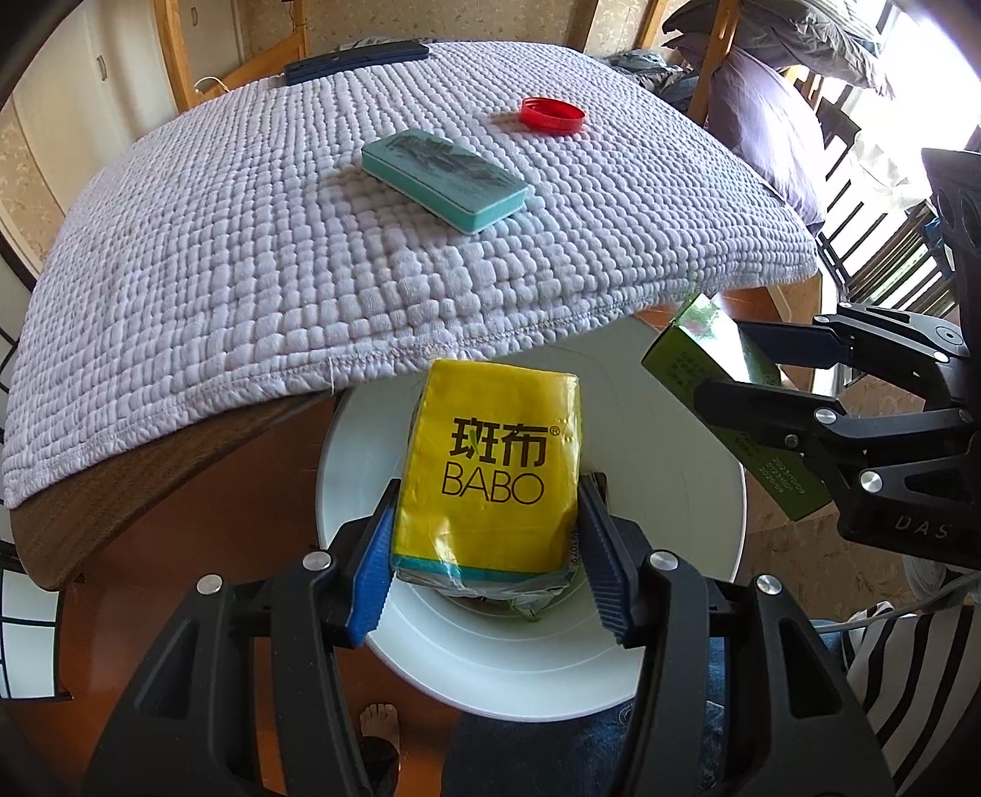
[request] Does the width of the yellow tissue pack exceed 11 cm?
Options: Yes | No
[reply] No
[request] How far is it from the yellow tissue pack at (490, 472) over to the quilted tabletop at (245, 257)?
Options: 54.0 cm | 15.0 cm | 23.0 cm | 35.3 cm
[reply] 15.0 cm
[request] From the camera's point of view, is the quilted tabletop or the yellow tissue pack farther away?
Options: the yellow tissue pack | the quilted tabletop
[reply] the quilted tabletop
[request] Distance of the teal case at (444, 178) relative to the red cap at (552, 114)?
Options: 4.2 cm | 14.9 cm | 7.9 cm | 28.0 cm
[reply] 14.9 cm
